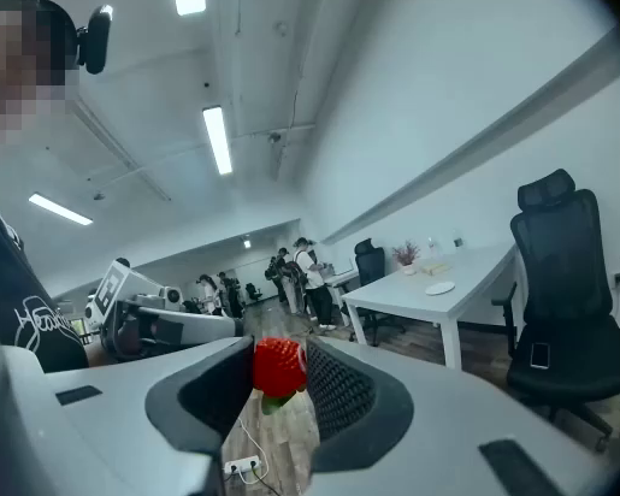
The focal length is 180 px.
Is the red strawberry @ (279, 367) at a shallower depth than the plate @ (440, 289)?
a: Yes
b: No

a

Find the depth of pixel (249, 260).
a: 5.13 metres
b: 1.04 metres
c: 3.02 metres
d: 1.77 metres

a

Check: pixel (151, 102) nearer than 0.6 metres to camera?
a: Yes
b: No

b

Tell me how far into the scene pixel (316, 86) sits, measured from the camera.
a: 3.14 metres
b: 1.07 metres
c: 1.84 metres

c

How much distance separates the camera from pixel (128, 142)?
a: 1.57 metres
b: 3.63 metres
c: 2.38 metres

a

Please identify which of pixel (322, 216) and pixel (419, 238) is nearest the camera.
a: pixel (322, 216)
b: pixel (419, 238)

b

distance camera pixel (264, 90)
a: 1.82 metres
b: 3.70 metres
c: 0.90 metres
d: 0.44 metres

a

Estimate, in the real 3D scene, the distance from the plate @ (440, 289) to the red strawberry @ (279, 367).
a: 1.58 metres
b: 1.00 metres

b

